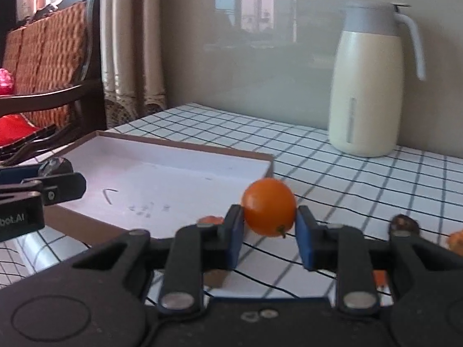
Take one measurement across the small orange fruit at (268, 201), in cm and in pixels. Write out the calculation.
Physical size ≈ 2.9 cm
Edge pixels: (262, 178), (277, 236)
Size in pixels = √((277 - 262)² + (236 - 178)²) = 60 px
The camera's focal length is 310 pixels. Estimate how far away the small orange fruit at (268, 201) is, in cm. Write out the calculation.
Depth = focal length · physical size / size in pixels = 310 · 2.9 / 60 = 15.0 cm
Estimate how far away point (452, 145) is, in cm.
54.2
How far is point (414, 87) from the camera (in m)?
0.554
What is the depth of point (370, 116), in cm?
50.2
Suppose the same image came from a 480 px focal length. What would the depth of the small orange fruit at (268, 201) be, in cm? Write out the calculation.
Depth = focal length · physical size / size in pixels = 480 · 2.9 / 60 = 23.2 cm
